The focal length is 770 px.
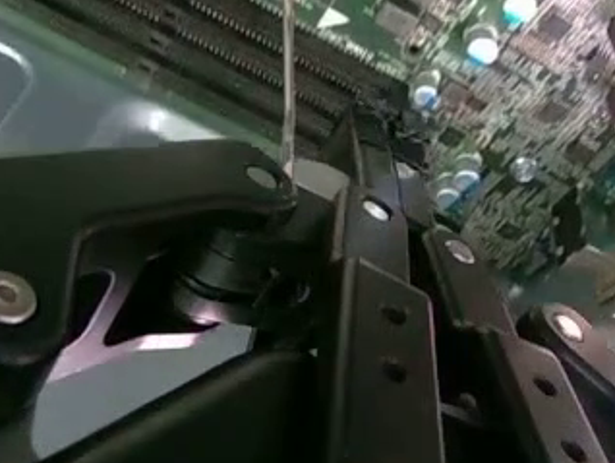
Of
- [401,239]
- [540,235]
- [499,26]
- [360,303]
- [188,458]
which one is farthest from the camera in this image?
[540,235]

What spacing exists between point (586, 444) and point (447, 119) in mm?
146

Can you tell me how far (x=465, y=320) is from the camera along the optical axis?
10.5cm

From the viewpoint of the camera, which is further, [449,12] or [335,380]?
[449,12]

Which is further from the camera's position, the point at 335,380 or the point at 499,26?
the point at 499,26

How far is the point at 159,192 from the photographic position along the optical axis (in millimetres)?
97

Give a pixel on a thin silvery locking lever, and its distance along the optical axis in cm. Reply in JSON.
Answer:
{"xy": [289, 57], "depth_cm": 20.6}

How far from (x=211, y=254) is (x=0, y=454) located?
0.04 meters

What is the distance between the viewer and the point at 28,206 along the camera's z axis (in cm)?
8.3

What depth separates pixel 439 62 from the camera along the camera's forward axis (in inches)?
8.16

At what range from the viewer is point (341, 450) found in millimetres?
68

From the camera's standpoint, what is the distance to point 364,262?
9.9 centimetres

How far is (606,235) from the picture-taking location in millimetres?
223

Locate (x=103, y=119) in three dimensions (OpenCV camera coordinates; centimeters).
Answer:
(-5.9, -3.2, 22.0)

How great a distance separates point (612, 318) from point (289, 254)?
0.13m

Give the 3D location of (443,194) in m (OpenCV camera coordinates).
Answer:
(0.041, -0.011, 0.230)

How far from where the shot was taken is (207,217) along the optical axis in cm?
10.1

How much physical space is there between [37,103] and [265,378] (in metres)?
0.15
